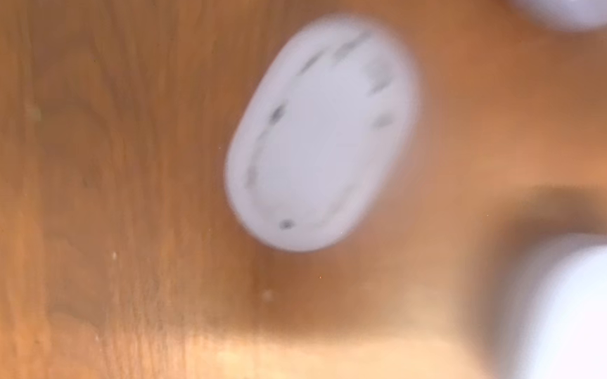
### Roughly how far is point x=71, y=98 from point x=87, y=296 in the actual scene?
6 cm

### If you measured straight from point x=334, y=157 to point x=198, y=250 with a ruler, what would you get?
6 cm

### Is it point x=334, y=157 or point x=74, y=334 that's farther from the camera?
Point x=74, y=334

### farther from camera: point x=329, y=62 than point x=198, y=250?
No

